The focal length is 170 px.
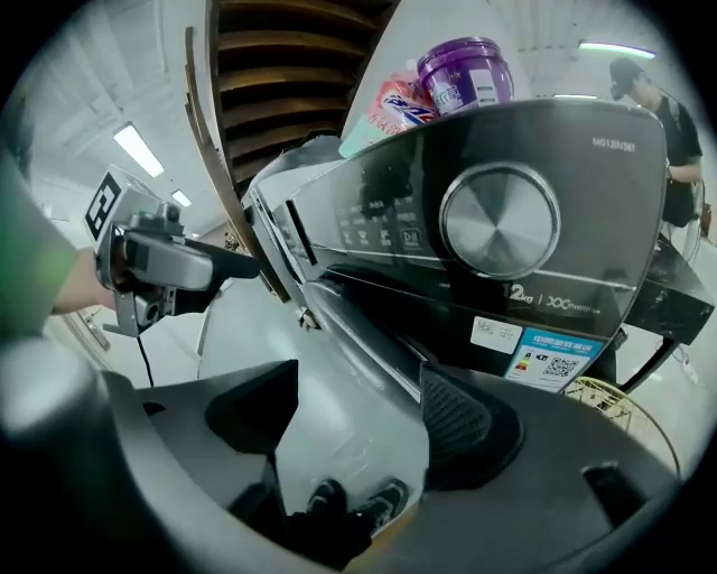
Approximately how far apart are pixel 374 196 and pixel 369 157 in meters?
0.032

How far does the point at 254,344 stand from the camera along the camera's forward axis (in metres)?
1.375

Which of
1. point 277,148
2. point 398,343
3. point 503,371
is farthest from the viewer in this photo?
point 277,148

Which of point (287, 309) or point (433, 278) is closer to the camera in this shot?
point (433, 278)

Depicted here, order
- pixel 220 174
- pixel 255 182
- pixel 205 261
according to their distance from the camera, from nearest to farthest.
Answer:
pixel 205 261 → pixel 255 182 → pixel 220 174

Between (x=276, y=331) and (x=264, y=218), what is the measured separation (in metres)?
1.081

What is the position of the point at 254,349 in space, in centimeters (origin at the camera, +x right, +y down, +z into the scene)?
(-93.1, 59.2, 132.0)

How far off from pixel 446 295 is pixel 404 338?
0.079 m

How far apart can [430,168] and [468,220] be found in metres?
0.041

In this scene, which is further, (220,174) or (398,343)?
(220,174)

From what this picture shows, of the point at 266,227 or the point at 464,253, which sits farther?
the point at 266,227

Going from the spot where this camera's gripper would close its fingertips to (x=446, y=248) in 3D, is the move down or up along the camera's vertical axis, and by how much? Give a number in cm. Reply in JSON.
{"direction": "up", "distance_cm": 7.7}

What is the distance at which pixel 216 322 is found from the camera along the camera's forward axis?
2077 mm

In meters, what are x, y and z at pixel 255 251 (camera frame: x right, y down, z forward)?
(-1.014, -0.309, 1.504)

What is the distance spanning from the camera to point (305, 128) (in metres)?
1.254

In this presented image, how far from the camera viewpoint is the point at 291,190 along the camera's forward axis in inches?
23.21

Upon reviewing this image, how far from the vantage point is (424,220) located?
112 mm

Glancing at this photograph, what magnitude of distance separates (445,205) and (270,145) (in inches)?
70.17

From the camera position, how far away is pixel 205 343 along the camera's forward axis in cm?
167.2

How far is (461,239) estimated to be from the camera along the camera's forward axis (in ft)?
0.287

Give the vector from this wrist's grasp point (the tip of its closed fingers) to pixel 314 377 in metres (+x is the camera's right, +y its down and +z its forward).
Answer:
(-0.268, 0.525, 0.837)

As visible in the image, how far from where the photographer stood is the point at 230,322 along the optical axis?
6.293 feet

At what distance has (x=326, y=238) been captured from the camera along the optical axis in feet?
0.749

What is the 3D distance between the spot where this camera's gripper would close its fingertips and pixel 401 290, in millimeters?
94

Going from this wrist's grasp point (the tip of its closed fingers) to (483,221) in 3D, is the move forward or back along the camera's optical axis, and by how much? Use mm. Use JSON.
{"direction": "back", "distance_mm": 34}

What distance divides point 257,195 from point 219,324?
2247 millimetres

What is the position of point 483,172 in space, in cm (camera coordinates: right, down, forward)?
(6.2, -5.6, 6.5)
